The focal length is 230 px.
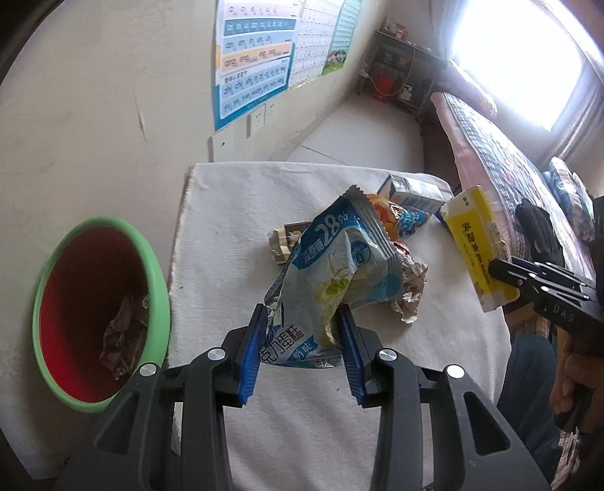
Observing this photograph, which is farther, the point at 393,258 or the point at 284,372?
the point at 284,372

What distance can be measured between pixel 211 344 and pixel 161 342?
0.055 meters

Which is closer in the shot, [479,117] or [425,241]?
[425,241]

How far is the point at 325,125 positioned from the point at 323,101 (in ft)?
0.597

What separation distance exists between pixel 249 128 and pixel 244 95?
0.425 feet

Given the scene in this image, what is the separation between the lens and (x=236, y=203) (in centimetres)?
31.5

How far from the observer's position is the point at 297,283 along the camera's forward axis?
0.102 metres

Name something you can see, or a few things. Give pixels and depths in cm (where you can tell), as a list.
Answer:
- worktop [227, 234]: 28.8 cm
- blue-and-white wrapper [332, 260]: 10.1 cm
- bin [101, 313]

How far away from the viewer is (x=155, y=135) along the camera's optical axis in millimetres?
321

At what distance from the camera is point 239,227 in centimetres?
29.6

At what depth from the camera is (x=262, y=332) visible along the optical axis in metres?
0.099

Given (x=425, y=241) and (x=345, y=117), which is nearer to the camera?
(x=425, y=241)

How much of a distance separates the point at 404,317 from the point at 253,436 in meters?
0.222

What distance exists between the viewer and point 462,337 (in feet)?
0.903

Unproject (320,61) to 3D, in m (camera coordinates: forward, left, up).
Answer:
(0.784, -0.081, 0.876)

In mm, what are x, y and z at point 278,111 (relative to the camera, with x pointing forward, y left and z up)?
(735, 89, 525)

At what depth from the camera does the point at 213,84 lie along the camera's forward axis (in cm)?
37.7

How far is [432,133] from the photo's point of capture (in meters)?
1.315
